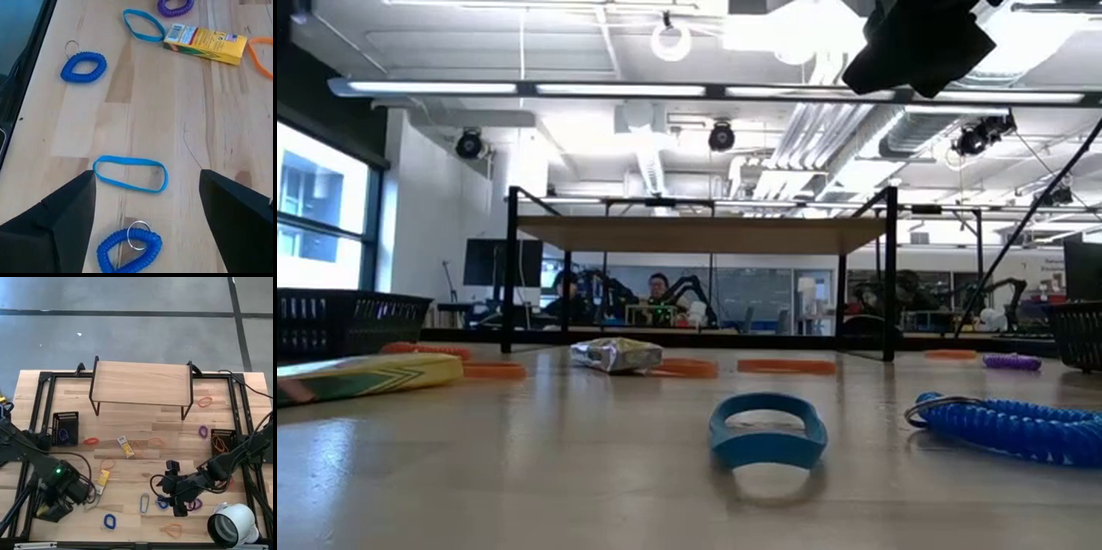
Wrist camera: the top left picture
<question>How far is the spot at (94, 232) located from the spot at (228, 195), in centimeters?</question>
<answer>17.5 centimeters.</answer>
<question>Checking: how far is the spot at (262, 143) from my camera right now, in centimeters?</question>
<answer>25.6 centimeters.</answer>
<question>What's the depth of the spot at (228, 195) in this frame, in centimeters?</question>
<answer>8.2 centimeters.</answer>
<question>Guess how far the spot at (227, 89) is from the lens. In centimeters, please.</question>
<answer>28.7 centimeters.</answer>
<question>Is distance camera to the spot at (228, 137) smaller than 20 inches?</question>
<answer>Yes.</answer>
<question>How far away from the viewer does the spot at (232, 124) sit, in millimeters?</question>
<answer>267 millimeters.</answer>
